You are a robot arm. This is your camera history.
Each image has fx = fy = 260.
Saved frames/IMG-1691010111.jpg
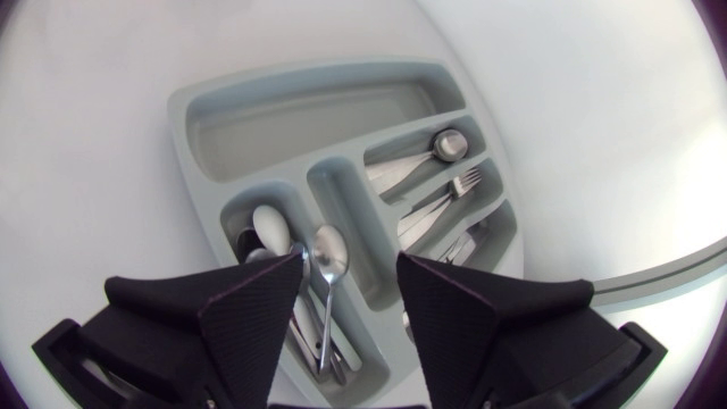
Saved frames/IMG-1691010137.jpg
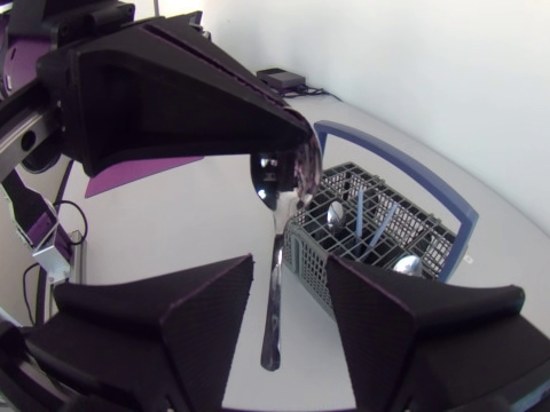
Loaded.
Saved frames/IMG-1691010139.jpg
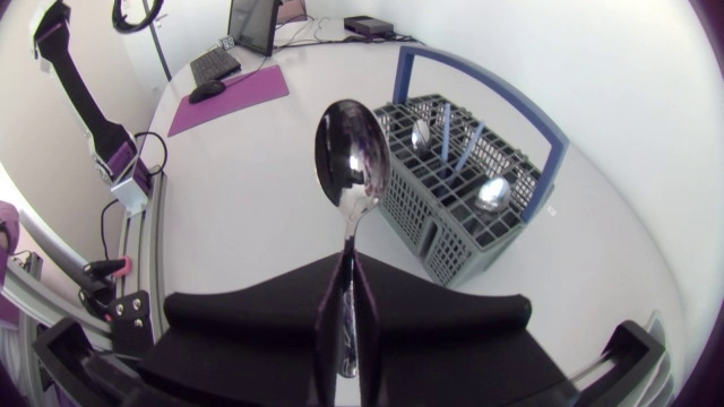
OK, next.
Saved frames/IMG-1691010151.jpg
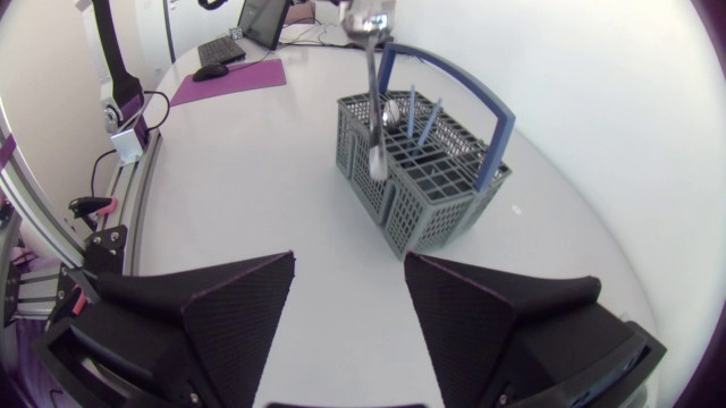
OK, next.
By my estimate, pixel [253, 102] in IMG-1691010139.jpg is 0.595 m from the camera.
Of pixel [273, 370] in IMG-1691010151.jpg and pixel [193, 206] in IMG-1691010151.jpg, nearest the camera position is pixel [273, 370] in IMG-1691010151.jpg.
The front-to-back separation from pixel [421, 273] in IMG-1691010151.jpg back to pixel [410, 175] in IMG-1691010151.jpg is 0.169 m.
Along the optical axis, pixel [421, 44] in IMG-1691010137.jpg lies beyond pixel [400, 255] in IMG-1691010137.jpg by 0.272 m.
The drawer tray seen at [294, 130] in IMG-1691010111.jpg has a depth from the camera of 0.229 m.
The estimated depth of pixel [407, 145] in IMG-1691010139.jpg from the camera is 0.284 m.
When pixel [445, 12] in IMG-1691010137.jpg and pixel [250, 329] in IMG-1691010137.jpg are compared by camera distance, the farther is pixel [445, 12] in IMG-1691010137.jpg.
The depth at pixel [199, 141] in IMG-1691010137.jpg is 0.091 m.
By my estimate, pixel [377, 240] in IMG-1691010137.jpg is 0.267 m from the camera.
